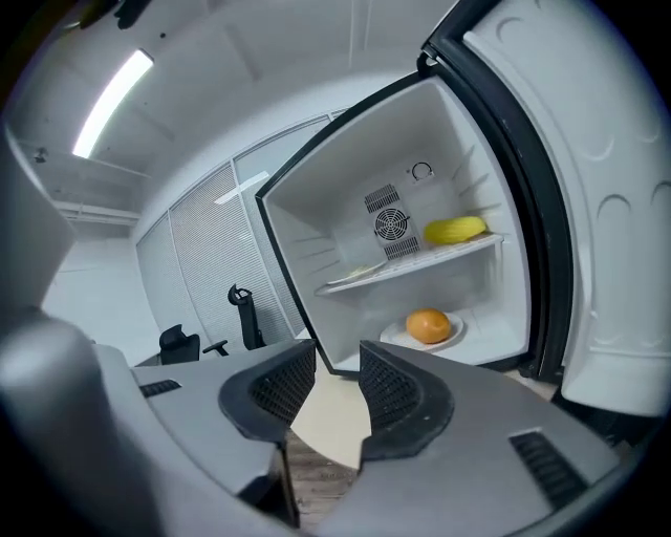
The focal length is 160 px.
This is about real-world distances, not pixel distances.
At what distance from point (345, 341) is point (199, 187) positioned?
7.022ft

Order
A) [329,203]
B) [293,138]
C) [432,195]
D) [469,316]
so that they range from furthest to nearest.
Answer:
[293,138] > [329,203] > [432,195] > [469,316]

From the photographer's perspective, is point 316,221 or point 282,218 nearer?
point 282,218

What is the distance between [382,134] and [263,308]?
1.52 metres

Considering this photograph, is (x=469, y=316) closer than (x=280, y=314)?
Yes

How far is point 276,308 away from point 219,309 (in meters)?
0.67

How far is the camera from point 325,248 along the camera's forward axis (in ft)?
1.41

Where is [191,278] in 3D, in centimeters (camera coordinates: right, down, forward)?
(-162.3, 14.6, 139.3)

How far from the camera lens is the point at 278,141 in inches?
51.08

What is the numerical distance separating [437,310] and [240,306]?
4.590 ft

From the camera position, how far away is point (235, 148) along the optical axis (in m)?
1.32

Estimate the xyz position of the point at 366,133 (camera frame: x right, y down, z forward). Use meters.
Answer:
(0.047, -0.211, 0.209)

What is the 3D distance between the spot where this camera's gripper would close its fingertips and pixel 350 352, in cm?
29.2

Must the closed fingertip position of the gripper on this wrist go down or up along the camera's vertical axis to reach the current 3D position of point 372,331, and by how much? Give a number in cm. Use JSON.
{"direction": "down", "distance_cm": 12.8}

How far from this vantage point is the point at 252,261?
135.8cm

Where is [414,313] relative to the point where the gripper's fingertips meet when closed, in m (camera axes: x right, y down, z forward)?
(0.161, 0.042, 0.185)

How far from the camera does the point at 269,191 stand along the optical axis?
0.955ft

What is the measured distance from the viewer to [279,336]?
54.41 inches

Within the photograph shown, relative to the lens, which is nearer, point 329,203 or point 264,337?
point 329,203

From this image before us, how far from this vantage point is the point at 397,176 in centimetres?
35.0

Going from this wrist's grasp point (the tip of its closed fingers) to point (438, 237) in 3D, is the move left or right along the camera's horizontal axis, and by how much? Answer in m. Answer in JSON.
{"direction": "right", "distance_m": 0.210}

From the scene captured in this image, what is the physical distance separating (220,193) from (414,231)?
6.010ft

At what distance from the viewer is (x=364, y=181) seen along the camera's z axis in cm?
38.3

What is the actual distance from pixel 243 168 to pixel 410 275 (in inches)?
70.50

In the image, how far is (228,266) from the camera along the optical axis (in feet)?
4.49

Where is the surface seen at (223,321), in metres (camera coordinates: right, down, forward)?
(-1.182, 0.585, 1.396)

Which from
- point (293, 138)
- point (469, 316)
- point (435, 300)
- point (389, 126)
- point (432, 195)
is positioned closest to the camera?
point (389, 126)
